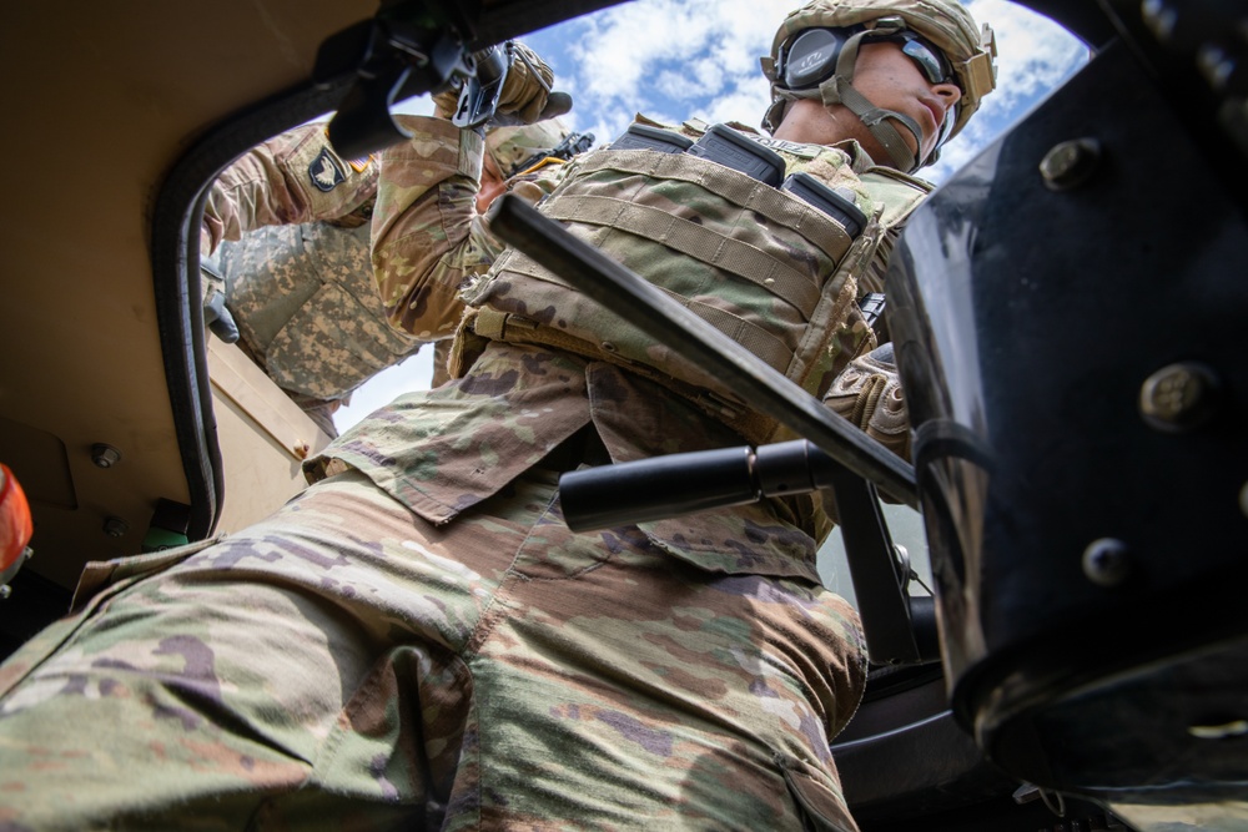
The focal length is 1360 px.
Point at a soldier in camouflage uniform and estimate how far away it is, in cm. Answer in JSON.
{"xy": [318, 261], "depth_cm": 218.3}
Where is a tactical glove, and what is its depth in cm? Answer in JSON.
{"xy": [517, 90], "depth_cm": 136.5}
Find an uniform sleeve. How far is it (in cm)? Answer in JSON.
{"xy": [286, 186], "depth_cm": 191.7}
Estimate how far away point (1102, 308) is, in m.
0.716
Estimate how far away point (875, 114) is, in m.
1.517
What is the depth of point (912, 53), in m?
1.587
